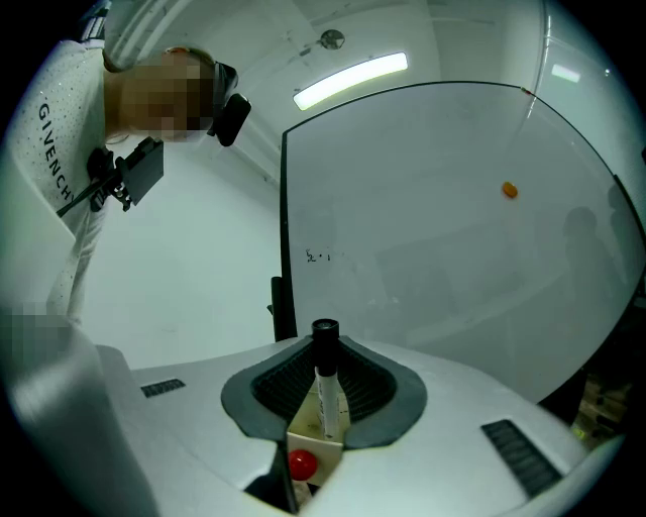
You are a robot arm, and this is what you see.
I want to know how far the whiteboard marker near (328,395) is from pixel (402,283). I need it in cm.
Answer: Pixel (402,283) lies at a distance from the whiteboard marker near (328,395) of about 16.7 cm.
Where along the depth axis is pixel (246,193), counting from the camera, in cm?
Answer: From the viewpoint of this photo, pixel (246,193) is 199.8 cm away.
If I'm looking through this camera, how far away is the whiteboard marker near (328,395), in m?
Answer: From the viewpoint of this photo, the whiteboard marker near (328,395) is 0.100 m away.
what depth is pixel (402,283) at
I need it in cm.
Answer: The distance between the lens and pixel (402,283) is 20.2 cm.
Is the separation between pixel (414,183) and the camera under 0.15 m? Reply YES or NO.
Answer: NO
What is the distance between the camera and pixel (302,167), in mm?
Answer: From where the picture was taken, pixel (302,167) is about 365 mm away.
